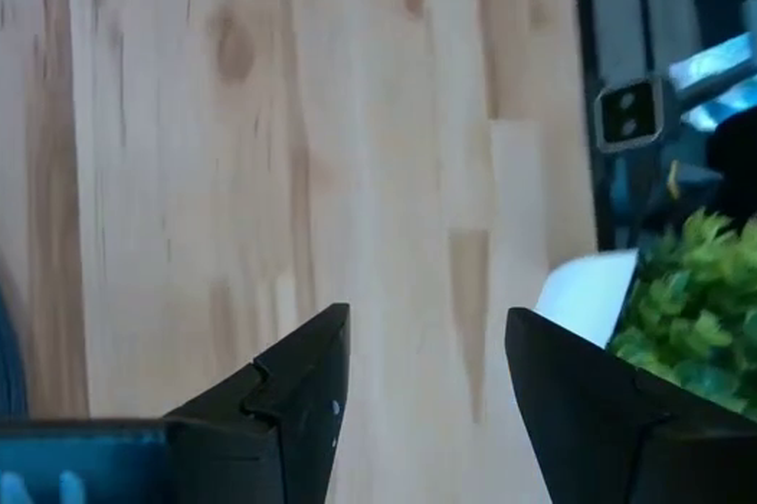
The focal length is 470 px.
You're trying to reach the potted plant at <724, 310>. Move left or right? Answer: right
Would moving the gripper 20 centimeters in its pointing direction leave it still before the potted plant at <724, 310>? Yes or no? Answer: No.
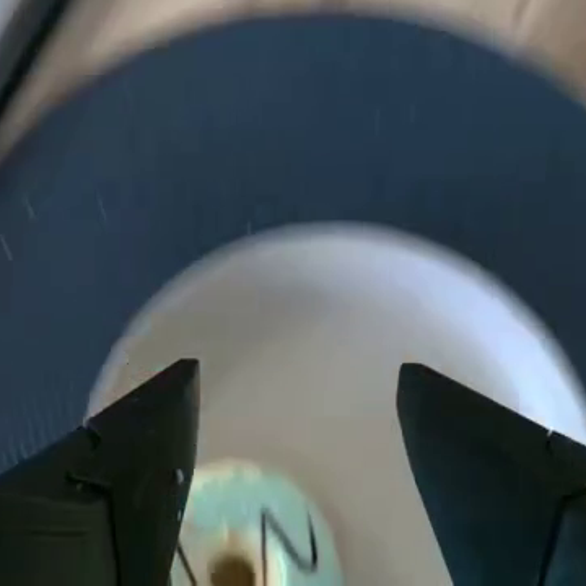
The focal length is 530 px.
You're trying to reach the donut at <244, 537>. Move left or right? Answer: left
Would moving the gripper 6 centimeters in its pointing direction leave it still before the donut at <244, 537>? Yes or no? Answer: Yes.
